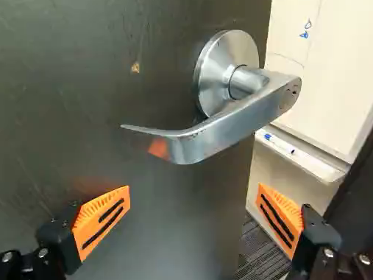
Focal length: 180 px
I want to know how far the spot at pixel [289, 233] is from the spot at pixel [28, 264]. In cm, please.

approx 17 centimeters

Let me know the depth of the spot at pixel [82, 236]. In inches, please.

Looks like 5 inches.

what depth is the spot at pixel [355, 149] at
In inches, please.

Estimated at 18 inches.

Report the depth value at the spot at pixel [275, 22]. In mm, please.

About 545 millimeters from the camera.

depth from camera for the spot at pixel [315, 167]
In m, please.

I'd estimate 0.52 meters.

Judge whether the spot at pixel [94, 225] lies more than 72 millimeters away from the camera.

Yep.

